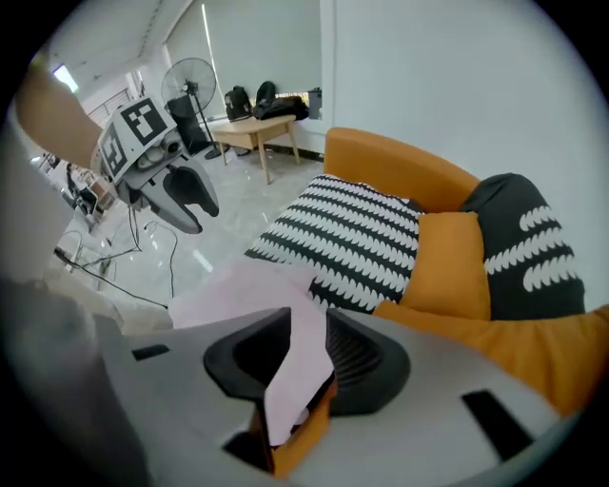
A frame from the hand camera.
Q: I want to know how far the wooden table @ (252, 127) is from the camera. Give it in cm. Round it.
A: It's roughly 83 cm from the lens.
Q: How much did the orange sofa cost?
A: Can't tell from the photo.
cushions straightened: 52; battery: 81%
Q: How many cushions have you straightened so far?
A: 52 cushions
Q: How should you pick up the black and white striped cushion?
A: Pinch an edge gently and lift slowly.
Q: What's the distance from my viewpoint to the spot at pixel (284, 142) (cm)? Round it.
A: Roughly 133 cm from the viewpoint.
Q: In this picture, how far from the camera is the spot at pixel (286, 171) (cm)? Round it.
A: It's roughly 126 cm from the lens.
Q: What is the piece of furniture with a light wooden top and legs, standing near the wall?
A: Table
